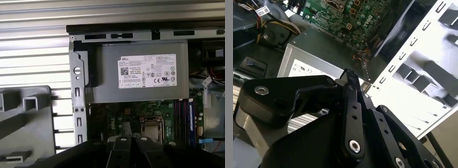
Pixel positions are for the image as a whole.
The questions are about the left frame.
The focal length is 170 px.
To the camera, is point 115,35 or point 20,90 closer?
point 115,35

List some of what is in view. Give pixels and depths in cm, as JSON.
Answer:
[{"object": "dark stick", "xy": [192, 123], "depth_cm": 34.1}, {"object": "processor socket", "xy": [153, 127], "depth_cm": 36.5}]

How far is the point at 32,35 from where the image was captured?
1.234 ft

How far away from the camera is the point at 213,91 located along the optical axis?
1.089ft

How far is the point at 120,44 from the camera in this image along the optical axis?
0.219 meters

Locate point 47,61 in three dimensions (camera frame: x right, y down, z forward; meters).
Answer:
(-0.147, -0.050, 0.379)

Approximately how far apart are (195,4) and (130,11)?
146mm

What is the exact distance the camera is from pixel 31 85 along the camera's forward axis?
38.3 centimetres

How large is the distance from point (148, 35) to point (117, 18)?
18.3cm

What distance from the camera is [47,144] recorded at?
38.6 cm

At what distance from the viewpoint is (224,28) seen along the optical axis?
206 millimetres

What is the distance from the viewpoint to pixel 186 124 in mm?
357

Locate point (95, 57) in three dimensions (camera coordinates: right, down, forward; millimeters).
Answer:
(-22, -35, 220)

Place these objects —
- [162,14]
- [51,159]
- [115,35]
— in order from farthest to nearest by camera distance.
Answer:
[162,14] > [115,35] > [51,159]

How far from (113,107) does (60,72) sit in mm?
145

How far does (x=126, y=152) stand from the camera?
0.099 meters

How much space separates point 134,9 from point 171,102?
0.220 m

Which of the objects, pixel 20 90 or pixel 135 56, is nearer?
pixel 135 56
